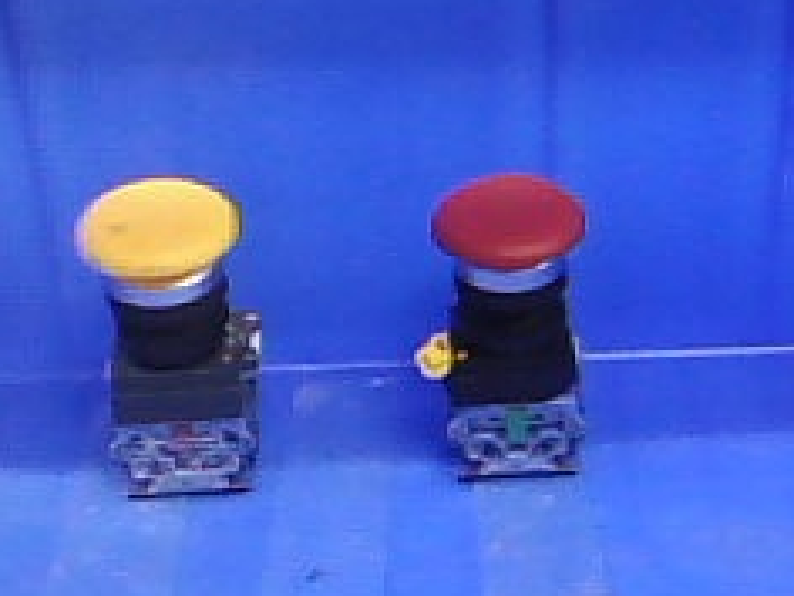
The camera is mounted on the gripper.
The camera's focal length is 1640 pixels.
Q1. With fingers that open to 6 centimetres, is the red button seen at [513, 220] too wide for the gripper to close around it? Reply YES or NO.
A1. NO

Q2. With the red button seen at [513, 220] as the reference, is the yellow button seen at [153, 230] to its left or right in the image?
A2. Left

Q3. Looking at the gripper camera image, is the yellow button seen at [153, 230] wider than 7.5 centimetres? Reply YES or NO.
A3. NO

